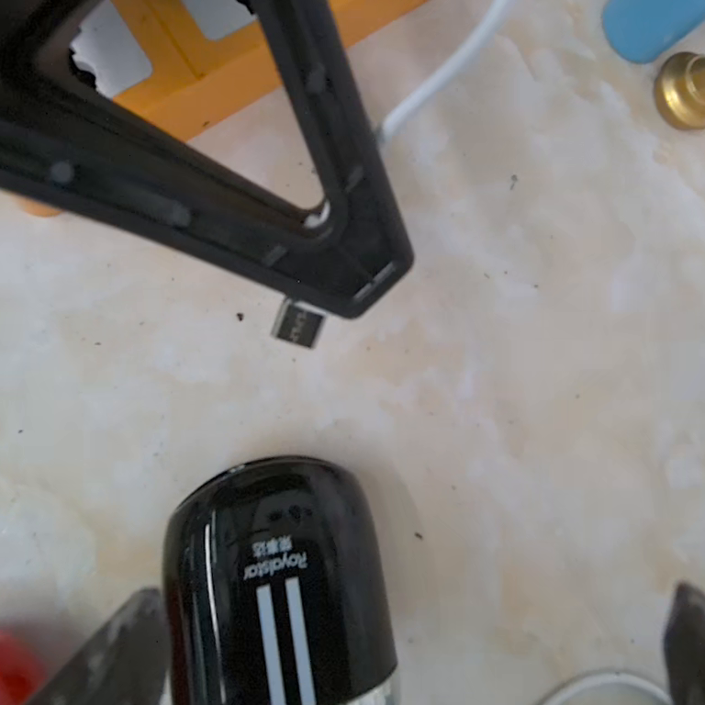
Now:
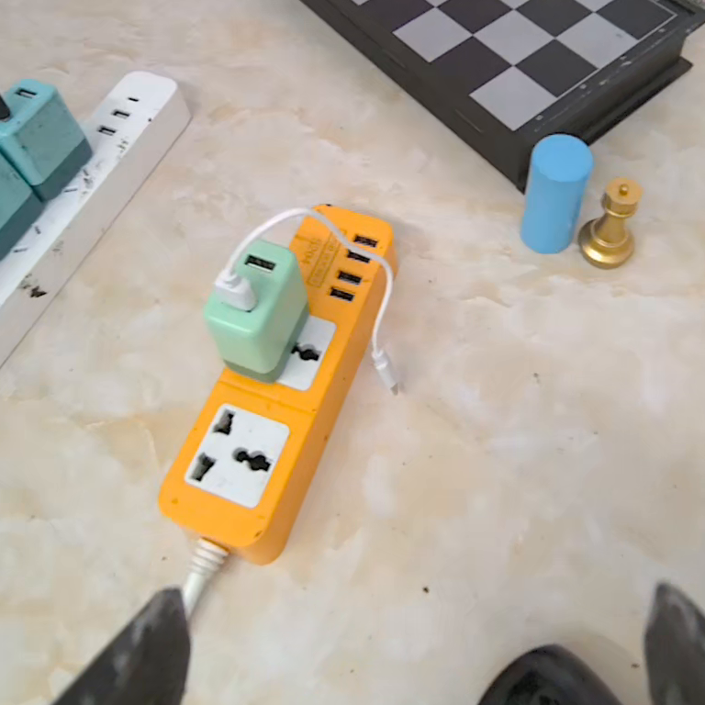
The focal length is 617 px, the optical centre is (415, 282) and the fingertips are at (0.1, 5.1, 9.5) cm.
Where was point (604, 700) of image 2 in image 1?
[366, 557]
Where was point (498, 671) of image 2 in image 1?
[267, 453]
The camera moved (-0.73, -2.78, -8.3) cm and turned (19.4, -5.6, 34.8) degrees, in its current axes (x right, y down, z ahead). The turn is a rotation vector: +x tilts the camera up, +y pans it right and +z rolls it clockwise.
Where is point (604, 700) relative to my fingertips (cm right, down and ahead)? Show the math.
In image 1: (366, 557)
Lens distortion: small, but non-square pixels can throw off triangulation
Estimated depth ≈ 21.4 cm
Right of the camera ≈ 6.6 cm
Down from the camera ≈ 13.6 cm
Offset = (right, down, depth) − fingertips = (6.6, 13.6, 21.4) − (0.1, 5.1, 9.5) = (6.5, 8.5, 11.9) cm
Would the fingertips close on that exact spot? no
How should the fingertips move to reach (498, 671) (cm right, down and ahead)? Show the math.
In image 1: (267, 453)
Lens distortion: small, but non-square pixels can throw off triangulation
Estimated depth ≈ 24.3 cm
Right of the camera ≈ 3.3 cm
Down from the camera ≈ 14.3 cm
Offset = (right, down, depth) − fingertips = (3.3, 14.3, 24.3) − (0.1, 5.1, 9.5) = (3.2, 9.2, 14.8) cm
Would the fingertips close on that exact spot? no
